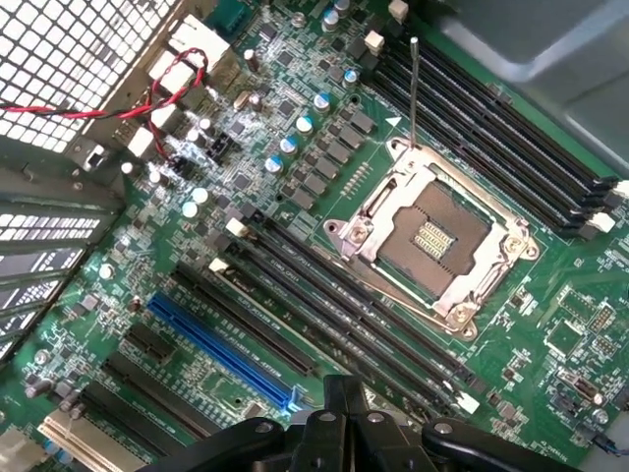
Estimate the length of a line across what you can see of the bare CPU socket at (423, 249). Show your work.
Real span ~ 7.7 cm
Opposite edges: (388, 295), (475, 182)
Span in the image = sqrt((475 - 388)**2 + (295 - 182)**2) = 143 px
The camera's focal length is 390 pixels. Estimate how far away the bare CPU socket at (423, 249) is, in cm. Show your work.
Depth = focal length * real span / span in the image = 390 * 7.7 / 143 = 21.0 cm
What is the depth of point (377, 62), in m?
0.188
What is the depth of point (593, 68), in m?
0.166
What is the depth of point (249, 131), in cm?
20.9
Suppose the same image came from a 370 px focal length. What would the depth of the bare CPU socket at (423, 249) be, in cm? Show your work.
Depth = focal length * real span / span in the image = 370 * 7.7 / 143 = 19.9 cm
